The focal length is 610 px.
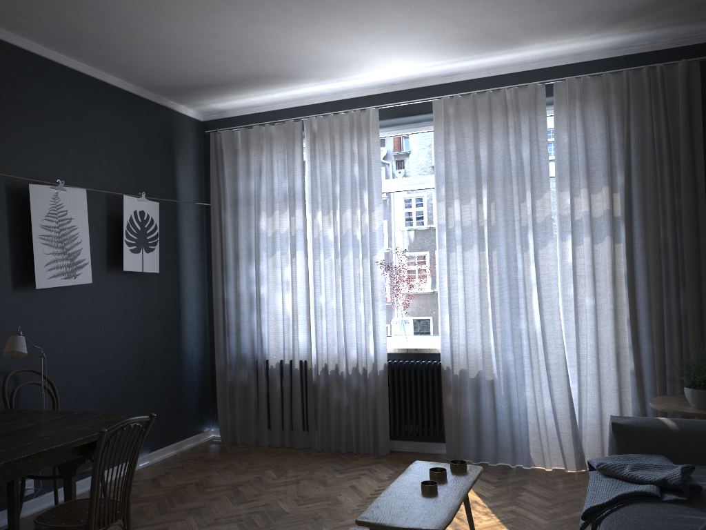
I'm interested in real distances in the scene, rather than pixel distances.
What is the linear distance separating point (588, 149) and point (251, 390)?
3313 millimetres

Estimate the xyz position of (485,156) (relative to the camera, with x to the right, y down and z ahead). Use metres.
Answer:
(0.99, -0.89, 4.60)

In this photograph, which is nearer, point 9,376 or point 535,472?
point 9,376

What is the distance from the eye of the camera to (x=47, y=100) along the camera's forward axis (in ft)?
13.4

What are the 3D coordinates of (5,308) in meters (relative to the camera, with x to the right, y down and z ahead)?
(-2.12, 0.21, 3.74)

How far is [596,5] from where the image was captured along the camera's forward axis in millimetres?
3722

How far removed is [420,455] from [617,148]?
8.90ft

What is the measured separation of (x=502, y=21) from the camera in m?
3.89

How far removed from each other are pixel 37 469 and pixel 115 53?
2805 mm

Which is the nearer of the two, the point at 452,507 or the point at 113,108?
the point at 452,507

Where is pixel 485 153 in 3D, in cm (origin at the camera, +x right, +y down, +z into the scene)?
(99, -91, 460)

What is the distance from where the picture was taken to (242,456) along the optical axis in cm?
497

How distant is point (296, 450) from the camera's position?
5.08 metres

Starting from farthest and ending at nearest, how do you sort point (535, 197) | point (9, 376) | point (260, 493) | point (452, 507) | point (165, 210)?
1. point (165, 210)
2. point (535, 197)
3. point (260, 493)
4. point (9, 376)
5. point (452, 507)

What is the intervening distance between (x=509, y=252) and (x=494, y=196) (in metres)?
0.43

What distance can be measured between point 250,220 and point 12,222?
1.98 m

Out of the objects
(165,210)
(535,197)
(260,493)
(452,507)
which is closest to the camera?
(452,507)

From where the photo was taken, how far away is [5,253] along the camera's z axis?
12.3 ft

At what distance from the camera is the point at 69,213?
4.11 meters

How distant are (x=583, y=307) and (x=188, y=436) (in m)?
3.45

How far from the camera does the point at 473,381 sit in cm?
457

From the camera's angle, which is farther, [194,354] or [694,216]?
[194,354]

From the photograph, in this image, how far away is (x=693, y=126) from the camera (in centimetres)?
409
